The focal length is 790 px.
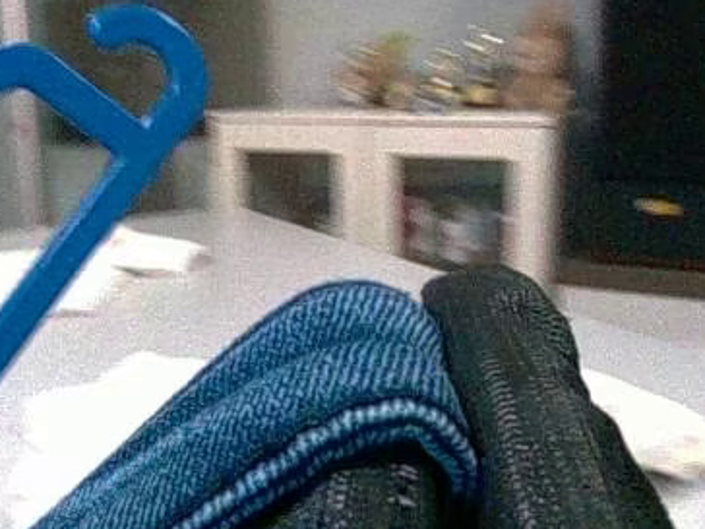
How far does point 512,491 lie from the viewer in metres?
0.06

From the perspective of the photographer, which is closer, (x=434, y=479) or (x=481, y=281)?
(x=434, y=479)

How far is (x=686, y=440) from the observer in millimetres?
558

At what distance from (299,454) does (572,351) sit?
36mm

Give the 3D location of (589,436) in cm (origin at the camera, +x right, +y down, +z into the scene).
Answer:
(2.0, 1.4, 6.5)

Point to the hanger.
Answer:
(45, 283)

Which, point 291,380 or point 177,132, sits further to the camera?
point 177,132

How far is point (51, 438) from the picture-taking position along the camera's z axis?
541 millimetres

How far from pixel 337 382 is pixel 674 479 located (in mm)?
514

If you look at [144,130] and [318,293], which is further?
[144,130]

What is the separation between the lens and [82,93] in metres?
0.16

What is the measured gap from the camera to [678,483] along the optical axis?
0.51 metres

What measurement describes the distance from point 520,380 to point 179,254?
1069 millimetres

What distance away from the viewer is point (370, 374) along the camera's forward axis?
0.219 feet

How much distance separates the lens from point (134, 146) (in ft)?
0.54

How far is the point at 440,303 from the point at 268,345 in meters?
0.02

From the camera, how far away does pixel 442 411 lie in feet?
0.21

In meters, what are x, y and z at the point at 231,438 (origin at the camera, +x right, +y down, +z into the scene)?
(-0.010, 0.015, 0.066)
